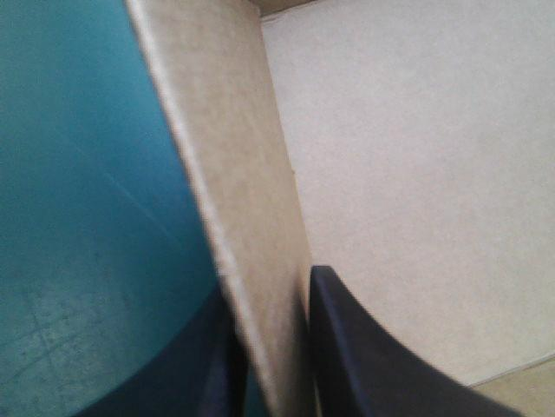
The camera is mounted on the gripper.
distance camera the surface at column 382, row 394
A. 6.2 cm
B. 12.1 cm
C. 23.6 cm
A
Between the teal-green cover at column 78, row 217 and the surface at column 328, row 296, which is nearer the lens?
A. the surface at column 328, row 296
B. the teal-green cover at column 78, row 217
A
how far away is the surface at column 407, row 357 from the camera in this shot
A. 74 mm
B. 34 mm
A
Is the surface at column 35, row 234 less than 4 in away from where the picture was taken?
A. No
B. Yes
A
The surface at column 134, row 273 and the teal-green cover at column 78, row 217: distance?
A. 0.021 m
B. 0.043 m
B
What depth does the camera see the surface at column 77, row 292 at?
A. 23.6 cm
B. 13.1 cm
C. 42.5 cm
A
